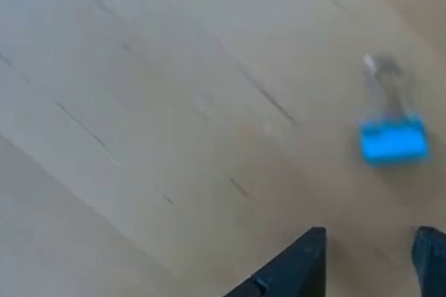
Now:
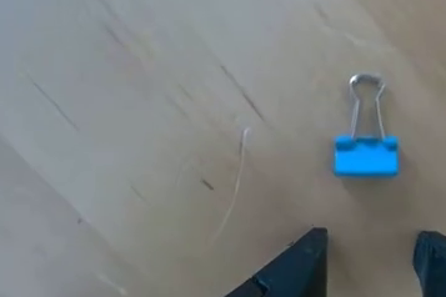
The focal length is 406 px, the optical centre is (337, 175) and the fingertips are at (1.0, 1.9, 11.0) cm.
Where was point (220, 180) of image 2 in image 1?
[248, 178]
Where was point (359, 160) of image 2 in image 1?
[387, 144]
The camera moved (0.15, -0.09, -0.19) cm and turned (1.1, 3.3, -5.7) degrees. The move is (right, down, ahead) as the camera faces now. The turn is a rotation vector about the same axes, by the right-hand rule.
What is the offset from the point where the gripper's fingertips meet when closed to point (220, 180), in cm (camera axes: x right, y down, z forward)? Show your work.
In image 1: (248, 178)
Lens distortion: small
Without the rotation = (248, 178) rotated by (-1.1, -3.3, 5.7) degrees = (223, 176)
Disparity in y = 176 - 180 = -4 px, too small to triangulate
Estimated depth: about 10.5 cm
Right of the camera = (x - centre x) * depth / focal length = (220 - 337) * 10.5 / 406 = -3.0 cm
Down from the camera = (y - centre y) * depth / focal length = (180 - 175) * 10.5 / 406 = 0.1 cm
From the fingertips = (right, down, depth) - fingertips = (-3.0, 0.1, 10.5) - (1.0, 1.9, 11.0) = (-4.0, -1.8, -0.5) cm
Between the fingers? no
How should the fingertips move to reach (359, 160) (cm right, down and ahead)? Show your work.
In image 1: (387, 144)
Lens distortion: small
Without the rotation = (387, 144) rotated by (-1.1, -3.3, 5.7) degrees = (366, 156)
Disparity in x = 366 - 359 = 7 px, too small to triangulate
Estimated depth: about 10.0 cm
Right of the camera = (x - centre x) * depth / focal length = (359 - 337) * 10.0 / 406 = 0.5 cm
Down from the camera = (y - centre y) * depth / focal length = (160 - 175) * 10.0 / 406 = -0.4 cm
From the fingertips = (right, down, depth) - fingertips = (0.5, -0.4, 10.0) - (1.0, 1.9, 11.0) = (-0.5, -2.3, -1.0) cm
Between the fingers? no
